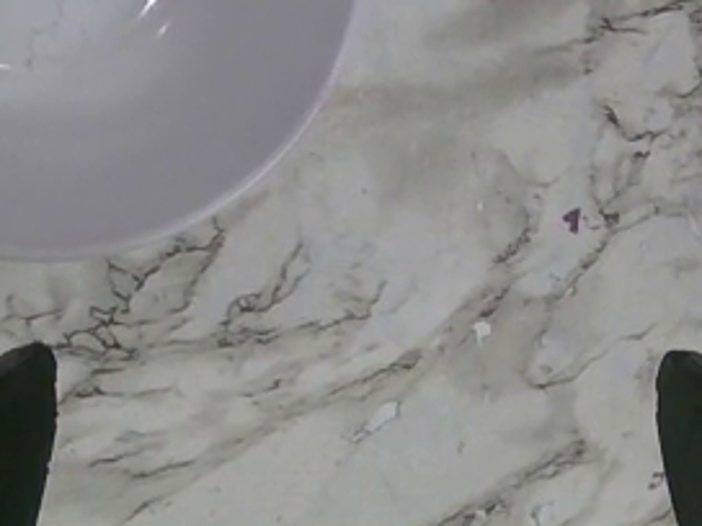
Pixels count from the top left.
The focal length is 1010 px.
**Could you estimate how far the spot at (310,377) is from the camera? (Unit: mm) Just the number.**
298

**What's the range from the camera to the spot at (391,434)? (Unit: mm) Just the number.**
322

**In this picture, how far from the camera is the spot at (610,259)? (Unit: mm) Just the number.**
339

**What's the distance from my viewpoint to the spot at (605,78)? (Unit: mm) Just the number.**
305

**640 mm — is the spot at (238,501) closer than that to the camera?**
Yes.

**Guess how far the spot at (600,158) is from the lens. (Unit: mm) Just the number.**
317

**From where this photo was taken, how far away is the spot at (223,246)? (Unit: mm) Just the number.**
266

